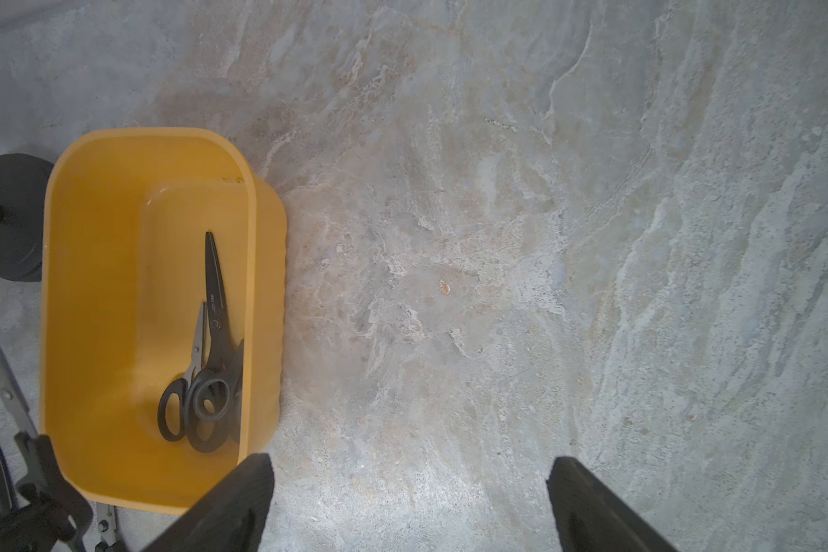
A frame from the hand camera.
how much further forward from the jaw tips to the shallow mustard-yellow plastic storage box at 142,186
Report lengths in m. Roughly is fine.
0.22 meters ahead.

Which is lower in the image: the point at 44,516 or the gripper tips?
The point at 44,516 is lower in the image.

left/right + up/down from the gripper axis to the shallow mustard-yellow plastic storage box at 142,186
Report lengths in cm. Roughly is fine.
Move the gripper 24 centimeters left and 4 centimeters up.

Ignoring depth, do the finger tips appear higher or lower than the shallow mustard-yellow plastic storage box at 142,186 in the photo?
In the photo, the finger tips appear lower than the shallow mustard-yellow plastic storage box at 142,186.

